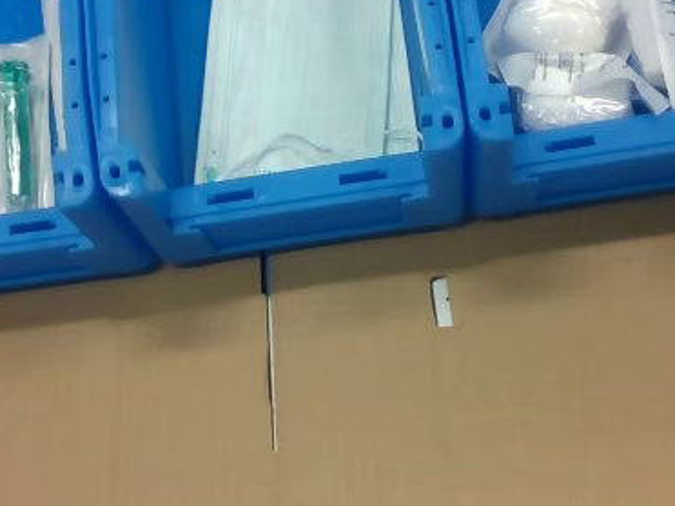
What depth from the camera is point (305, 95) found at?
559 millimetres

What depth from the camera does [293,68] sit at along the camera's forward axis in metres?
0.566

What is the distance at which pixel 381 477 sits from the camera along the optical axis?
0.484 meters

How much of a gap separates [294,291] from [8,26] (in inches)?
9.02

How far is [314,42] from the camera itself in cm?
57.1

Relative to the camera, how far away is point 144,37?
1.726 ft

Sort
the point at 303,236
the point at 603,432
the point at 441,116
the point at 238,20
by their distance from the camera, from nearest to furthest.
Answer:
the point at 441,116
the point at 603,432
the point at 303,236
the point at 238,20

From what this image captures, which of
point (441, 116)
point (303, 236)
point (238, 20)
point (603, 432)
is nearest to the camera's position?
point (441, 116)

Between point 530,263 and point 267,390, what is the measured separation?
0.137 m

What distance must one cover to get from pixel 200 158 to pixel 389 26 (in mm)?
119

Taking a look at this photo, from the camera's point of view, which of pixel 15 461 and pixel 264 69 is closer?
pixel 15 461

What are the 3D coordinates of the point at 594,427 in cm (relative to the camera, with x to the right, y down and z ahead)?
(10.9, 7.4, 48.4)

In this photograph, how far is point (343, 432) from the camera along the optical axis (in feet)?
1.629

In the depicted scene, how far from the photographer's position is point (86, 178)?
450 mm

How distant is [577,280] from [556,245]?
0.021 meters

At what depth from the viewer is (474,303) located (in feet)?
1.712

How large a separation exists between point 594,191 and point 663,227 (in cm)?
3.9

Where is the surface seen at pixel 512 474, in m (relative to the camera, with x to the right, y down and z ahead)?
(0.074, 0.094, 0.478)

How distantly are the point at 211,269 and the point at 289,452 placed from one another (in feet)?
0.345

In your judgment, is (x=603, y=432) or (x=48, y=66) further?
(x=48, y=66)

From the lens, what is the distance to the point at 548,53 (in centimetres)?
53.8

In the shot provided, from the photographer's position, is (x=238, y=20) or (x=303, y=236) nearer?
(x=303, y=236)

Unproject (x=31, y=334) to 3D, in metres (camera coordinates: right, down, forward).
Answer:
(-0.148, 0.040, 0.543)
